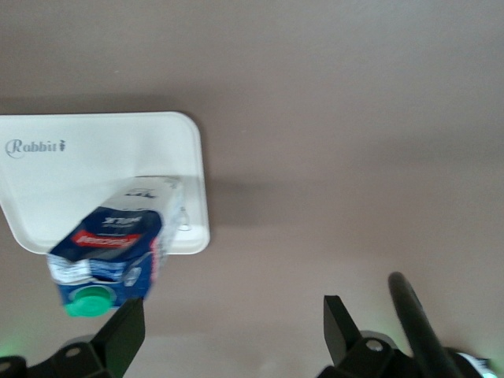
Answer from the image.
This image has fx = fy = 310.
Question: open gripper how much for the milk, in centimetres?
Answer: ~9.7 centimetres

Question: nearer the camera? the milk or the tray
Answer: the milk

